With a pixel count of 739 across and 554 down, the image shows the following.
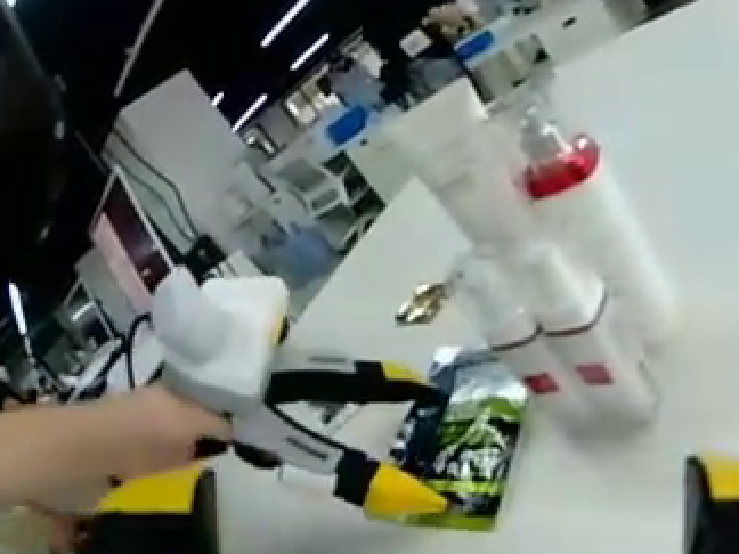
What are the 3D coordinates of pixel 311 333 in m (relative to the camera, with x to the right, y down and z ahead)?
(-0.084, 0.081, 0.678)

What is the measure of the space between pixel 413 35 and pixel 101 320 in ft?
6.262

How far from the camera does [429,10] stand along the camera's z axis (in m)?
2.182

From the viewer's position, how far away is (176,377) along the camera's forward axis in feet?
0.859

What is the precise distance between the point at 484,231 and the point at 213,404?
18.6 cm

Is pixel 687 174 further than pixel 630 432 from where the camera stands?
Yes

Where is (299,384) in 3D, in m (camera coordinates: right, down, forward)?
(-0.049, 0.073, 0.323)

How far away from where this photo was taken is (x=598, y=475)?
0.207 metres

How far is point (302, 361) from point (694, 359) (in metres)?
0.251

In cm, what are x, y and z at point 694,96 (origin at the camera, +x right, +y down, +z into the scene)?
(36.5, -20.8, 42.6)

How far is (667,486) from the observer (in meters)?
0.173

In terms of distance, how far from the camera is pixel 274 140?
16.904 ft

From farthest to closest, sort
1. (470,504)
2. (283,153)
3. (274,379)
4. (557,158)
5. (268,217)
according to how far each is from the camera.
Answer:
(268,217) → (283,153) → (274,379) → (470,504) → (557,158)

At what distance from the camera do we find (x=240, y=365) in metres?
0.256

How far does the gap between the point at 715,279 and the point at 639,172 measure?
7.66 inches

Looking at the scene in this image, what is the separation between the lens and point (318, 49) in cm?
481.9

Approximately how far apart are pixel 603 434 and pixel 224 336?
21.1cm

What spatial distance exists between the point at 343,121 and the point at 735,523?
343.3cm

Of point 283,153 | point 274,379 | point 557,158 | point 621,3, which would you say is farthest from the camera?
point 283,153

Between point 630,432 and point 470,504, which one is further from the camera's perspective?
point 470,504

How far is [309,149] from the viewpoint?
349.1 cm

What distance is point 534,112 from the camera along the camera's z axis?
0.204 m

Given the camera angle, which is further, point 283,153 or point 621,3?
point 283,153
